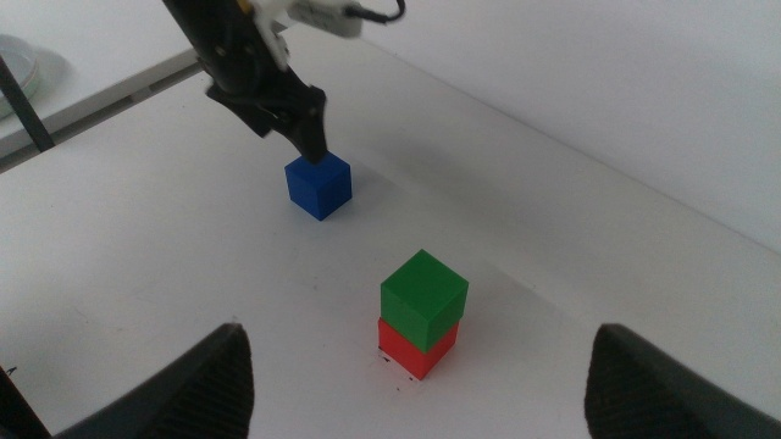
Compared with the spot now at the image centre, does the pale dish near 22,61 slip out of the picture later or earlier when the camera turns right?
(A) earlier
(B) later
A

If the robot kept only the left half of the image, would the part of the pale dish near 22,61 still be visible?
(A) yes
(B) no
A

